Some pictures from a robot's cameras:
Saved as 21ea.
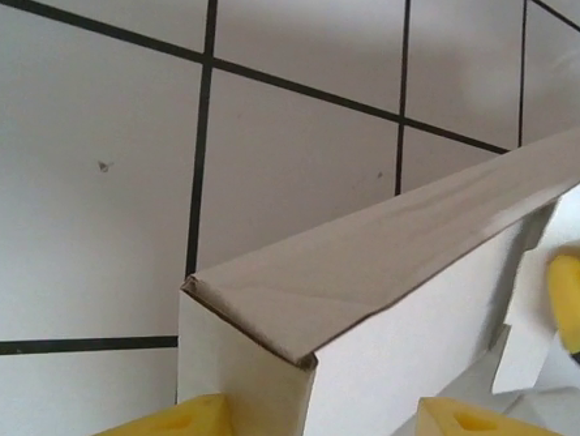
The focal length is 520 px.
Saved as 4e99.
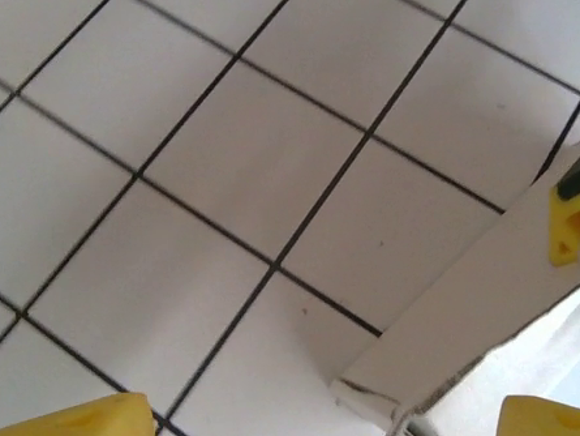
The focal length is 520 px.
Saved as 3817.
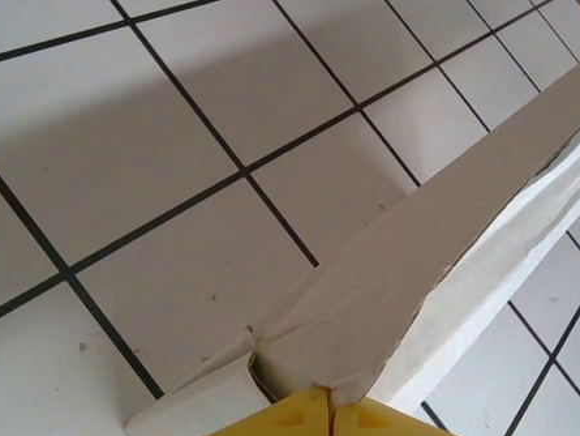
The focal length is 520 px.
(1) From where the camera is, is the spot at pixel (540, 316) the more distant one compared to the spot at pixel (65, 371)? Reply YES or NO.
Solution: YES
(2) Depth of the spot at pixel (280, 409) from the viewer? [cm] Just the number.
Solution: 8.3
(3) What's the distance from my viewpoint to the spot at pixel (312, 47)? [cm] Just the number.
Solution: 33.1
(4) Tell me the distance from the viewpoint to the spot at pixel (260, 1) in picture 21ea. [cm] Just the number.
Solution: 20.2
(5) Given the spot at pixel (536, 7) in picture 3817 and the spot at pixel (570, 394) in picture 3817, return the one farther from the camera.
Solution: spot at pixel (536, 7) in picture 3817
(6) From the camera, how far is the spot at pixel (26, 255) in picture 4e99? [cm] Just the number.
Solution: 29.9
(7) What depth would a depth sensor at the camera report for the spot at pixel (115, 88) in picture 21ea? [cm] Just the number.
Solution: 17.1
